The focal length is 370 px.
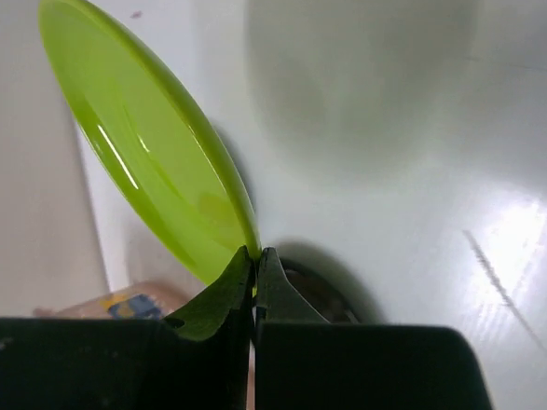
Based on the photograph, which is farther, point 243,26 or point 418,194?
point 243,26

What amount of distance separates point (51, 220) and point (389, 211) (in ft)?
2.016

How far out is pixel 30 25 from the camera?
52.0 centimetres

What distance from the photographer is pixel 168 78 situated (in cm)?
10.8

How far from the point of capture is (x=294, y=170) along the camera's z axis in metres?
0.278

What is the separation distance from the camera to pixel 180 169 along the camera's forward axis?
0.179m

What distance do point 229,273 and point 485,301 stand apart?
163 mm

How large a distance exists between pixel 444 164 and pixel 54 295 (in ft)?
2.396

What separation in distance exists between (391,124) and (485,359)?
0.485 ft

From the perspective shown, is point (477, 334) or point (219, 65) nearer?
point (477, 334)

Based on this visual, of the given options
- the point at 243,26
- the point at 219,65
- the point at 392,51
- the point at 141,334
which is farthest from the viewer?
the point at 219,65

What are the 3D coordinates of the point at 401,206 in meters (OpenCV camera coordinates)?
(0.078, 0.001, 0.222)

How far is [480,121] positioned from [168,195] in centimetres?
16.4

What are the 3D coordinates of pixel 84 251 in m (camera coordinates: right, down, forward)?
(-0.365, 0.089, 0.698)

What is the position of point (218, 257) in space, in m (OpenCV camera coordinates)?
(-0.028, 0.027, 0.190)

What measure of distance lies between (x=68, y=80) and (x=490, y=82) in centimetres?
20.0

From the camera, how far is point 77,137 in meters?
0.618

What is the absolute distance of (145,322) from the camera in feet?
0.110

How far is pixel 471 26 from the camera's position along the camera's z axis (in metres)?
0.169

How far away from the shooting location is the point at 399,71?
7.85 inches

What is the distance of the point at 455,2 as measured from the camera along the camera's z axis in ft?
0.561

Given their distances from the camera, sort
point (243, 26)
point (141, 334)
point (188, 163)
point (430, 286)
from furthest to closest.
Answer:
point (243, 26), point (430, 286), point (188, 163), point (141, 334)

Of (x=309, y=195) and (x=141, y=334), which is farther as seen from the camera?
(x=309, y=195)
